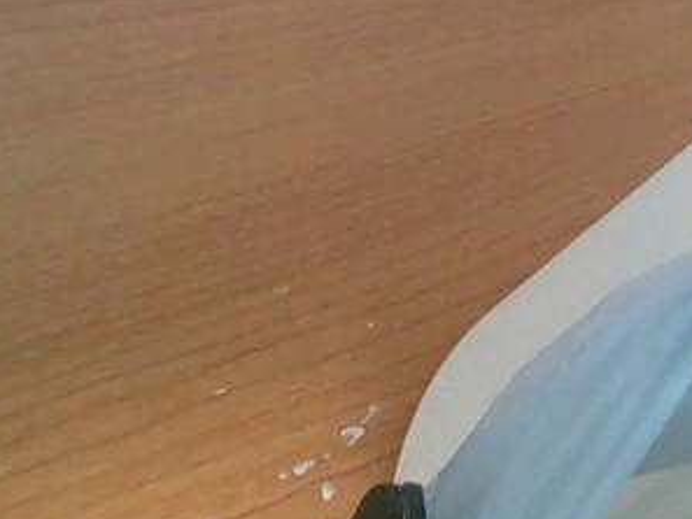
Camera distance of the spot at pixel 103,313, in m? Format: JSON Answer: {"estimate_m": 0.243}
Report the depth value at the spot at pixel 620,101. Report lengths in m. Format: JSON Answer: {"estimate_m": 0.323}
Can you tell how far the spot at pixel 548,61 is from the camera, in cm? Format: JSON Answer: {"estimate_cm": 32.0}
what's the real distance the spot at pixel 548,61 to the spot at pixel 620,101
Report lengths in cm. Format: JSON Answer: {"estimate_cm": 3.1}
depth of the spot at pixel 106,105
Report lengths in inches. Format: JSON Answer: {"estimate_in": 10.3}
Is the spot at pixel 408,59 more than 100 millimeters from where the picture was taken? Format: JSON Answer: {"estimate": true}
